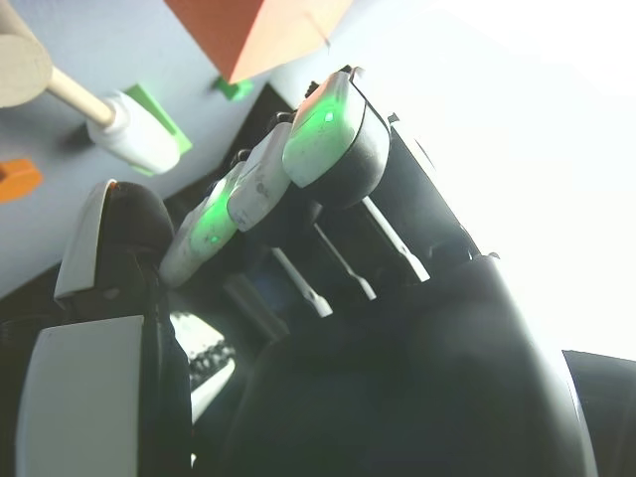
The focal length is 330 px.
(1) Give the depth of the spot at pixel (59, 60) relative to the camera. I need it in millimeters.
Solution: 246
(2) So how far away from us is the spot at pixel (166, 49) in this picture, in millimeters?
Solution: 329
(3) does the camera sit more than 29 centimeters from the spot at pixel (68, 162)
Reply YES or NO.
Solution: YES
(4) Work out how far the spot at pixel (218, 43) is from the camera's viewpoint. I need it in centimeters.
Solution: 21.5
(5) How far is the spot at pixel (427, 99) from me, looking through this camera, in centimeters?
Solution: 61.3
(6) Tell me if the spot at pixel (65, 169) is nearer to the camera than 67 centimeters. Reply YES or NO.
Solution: YES
